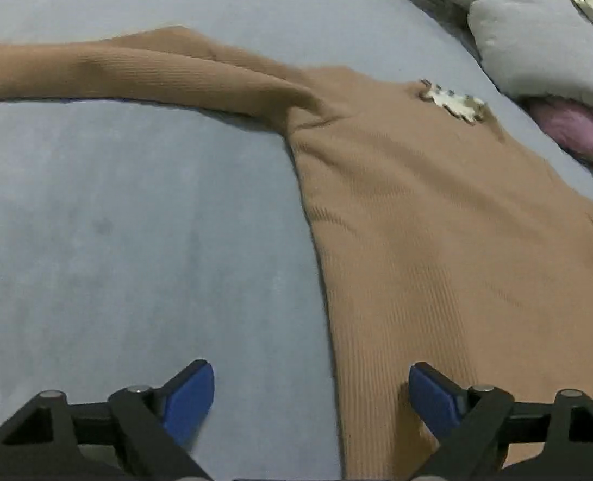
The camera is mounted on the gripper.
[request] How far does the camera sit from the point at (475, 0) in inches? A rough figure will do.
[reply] Approx. 27in
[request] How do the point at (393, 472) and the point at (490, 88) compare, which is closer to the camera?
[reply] The point at (393, 472)
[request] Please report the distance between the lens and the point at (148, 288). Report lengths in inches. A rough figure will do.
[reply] Approx. 6in
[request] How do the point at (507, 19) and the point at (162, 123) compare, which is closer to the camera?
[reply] The point at (162, 123)
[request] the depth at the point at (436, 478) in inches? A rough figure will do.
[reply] Approx. 2in
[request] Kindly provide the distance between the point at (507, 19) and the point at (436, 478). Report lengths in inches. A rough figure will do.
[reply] Approx. 31in
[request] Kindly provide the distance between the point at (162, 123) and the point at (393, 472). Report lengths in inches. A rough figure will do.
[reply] Approx. 9in
